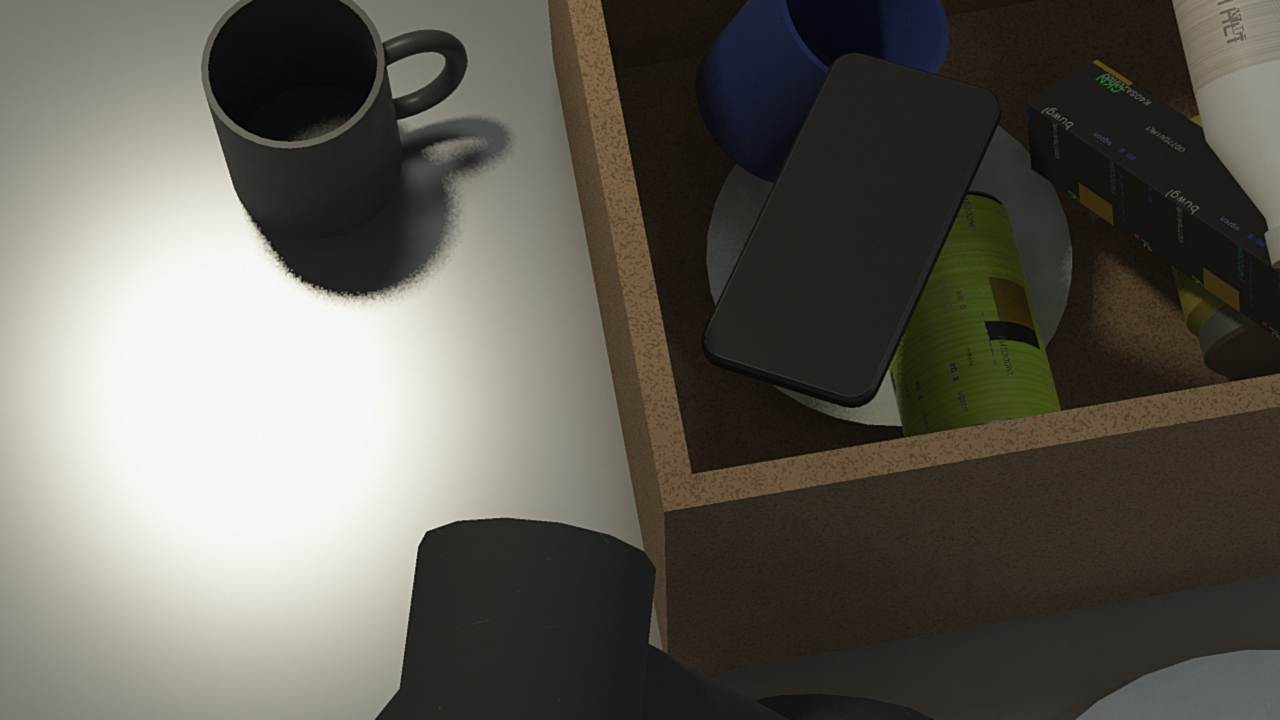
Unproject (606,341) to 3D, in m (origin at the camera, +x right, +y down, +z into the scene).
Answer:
(-0.015, -0.008, 1.494)

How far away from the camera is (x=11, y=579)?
1469mm

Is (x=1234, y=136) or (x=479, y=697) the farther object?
(x=1234, y=136)

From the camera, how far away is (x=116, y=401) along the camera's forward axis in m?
1.498

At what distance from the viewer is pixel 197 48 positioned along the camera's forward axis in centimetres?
156.2

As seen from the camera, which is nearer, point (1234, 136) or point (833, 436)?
point (1234, 136)

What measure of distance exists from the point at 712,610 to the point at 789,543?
0.075m

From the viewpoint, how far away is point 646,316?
4.172 feet

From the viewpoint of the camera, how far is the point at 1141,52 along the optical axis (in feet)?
5.087

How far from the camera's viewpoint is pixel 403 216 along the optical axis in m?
1.529

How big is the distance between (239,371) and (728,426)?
8.57 inches

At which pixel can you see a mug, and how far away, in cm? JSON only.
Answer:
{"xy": [309, 95], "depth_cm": 154.8}

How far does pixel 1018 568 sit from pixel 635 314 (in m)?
0.219

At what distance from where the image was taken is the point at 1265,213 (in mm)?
1349

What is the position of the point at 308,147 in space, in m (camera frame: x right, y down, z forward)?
(-0.140, -0.090, 1.437)

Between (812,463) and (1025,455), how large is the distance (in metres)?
0.079

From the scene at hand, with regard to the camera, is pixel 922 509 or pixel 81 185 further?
pixel 81 185

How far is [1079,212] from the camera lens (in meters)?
1.522
